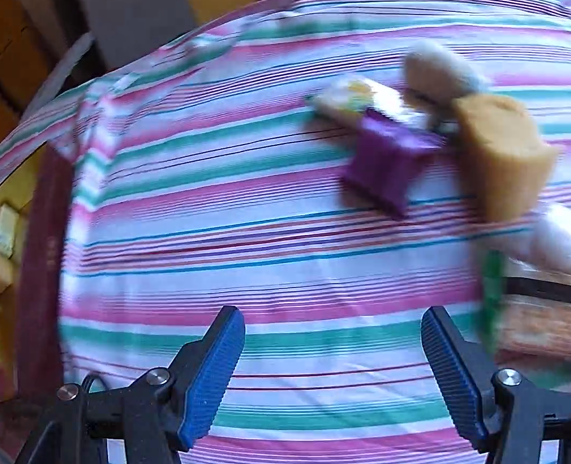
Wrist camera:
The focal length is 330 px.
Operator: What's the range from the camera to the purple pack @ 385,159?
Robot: about 7.4 inches
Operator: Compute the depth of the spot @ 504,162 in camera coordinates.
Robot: about 5.8 inches
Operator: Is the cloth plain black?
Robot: No, the cloth is white with coloured stripes.
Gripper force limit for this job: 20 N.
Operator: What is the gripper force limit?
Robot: The gripper force limit is 20 N.
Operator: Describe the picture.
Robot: An open black and blue gripper is over a striped cloth, with several blurry objects, including a purple one and an orange-tan one, towards the right.
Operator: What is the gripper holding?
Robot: Nothing, it's empty.
